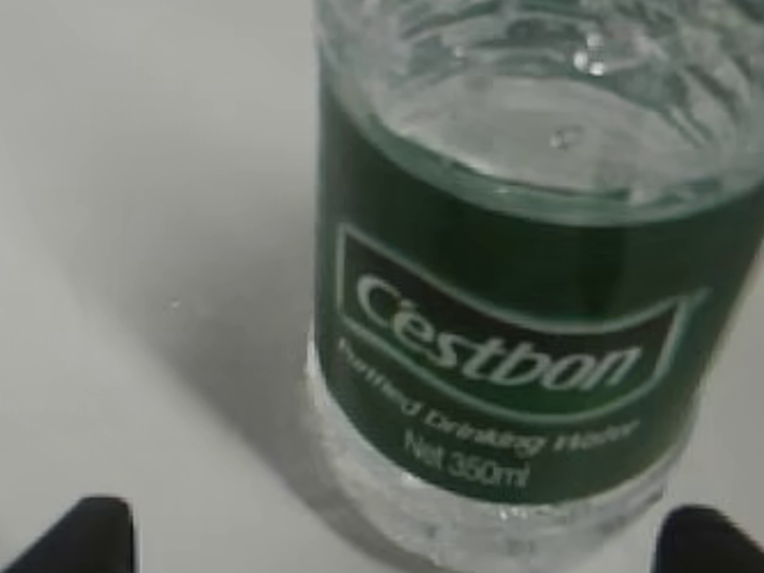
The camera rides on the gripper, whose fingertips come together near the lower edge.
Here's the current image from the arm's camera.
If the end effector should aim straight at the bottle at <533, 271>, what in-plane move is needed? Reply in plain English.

That's 0.01 m to the right and 0.03 m up.

